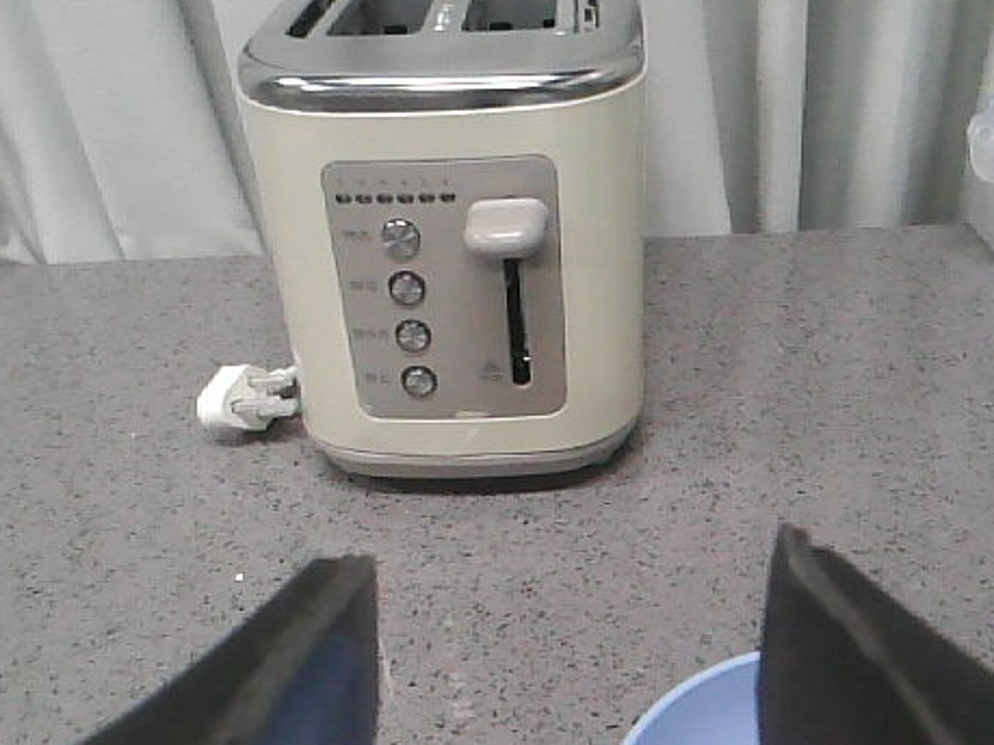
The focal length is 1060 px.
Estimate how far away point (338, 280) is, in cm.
39.8
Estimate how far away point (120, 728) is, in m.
0.079
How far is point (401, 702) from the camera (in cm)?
36.4
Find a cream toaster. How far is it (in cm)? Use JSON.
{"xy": [442, 96], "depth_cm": 35.7}
